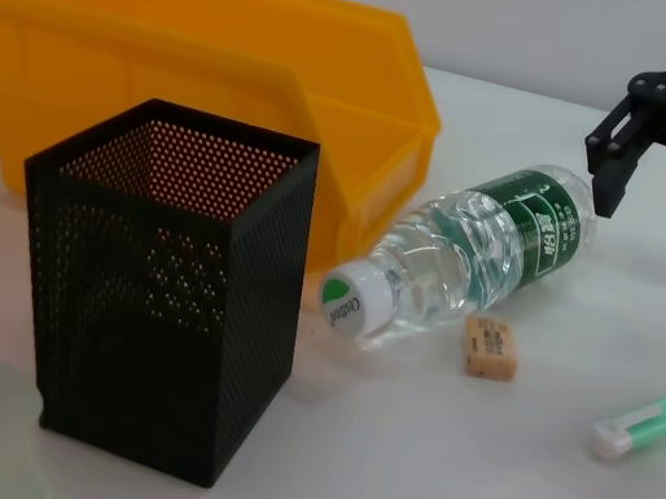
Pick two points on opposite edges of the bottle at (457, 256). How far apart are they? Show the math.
Actual size ≈ 5.9 cm
Opposite edges: (436, 198), (477, 310)
Apparent size = √((477 - 436)² + (310 - 198)²) = 119 px
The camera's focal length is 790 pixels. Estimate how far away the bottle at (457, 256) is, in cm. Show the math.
Depth = focal length · actual size / apparent size = 790 · 5.9 / 119 = 39.2 cm
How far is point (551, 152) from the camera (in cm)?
63.6
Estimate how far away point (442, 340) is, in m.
0.381
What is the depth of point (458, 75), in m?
0.785
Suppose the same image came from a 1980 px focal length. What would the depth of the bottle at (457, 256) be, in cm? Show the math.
Depth = focal length · actual size / apparent size = 1980 · 5.9 / 119 = 98.2 cm
